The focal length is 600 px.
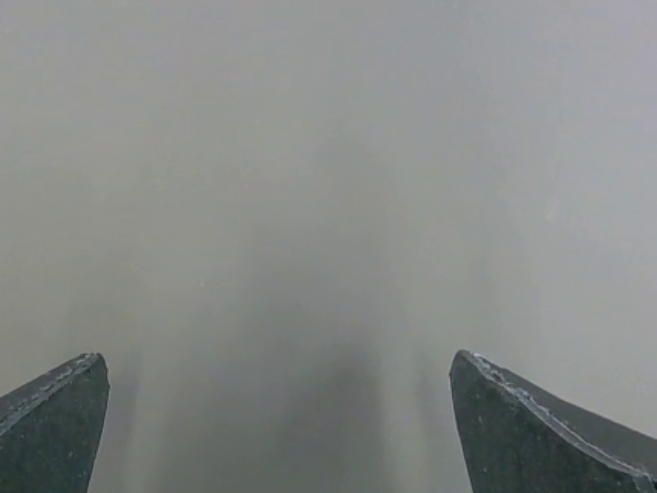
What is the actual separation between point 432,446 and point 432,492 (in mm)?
14

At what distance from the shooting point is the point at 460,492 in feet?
0.581

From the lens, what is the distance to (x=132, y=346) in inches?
7.53

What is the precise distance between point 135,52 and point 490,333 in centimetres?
18.3

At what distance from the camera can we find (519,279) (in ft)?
0.699

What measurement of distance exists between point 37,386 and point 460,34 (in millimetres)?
227

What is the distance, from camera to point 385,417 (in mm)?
186

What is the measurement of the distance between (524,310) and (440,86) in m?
0.100

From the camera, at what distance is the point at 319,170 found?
23.0 cm

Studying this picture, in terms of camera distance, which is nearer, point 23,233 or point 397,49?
point 23,233

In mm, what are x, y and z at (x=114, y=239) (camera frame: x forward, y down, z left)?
(210, -3, 77)

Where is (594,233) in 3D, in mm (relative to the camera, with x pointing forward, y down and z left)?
(224, -4, -95)

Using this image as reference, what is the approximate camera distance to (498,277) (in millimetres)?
212

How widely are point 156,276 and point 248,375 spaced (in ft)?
0.159

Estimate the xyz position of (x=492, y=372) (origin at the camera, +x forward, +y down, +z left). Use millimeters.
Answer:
(126, 26, -34)

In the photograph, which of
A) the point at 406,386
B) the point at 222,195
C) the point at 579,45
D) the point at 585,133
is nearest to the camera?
the point at 406,386

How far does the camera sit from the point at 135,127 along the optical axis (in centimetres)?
23.4

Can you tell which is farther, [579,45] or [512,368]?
[579,45]

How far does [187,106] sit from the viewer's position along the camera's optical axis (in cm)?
24.1

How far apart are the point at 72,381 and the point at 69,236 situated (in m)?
0.103

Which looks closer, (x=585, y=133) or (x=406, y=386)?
(x=406, y=386)

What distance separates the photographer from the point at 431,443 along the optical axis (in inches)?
7.22

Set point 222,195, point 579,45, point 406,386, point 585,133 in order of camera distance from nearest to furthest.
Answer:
point 406,386, point 222,195, point 585,133, point 579,45
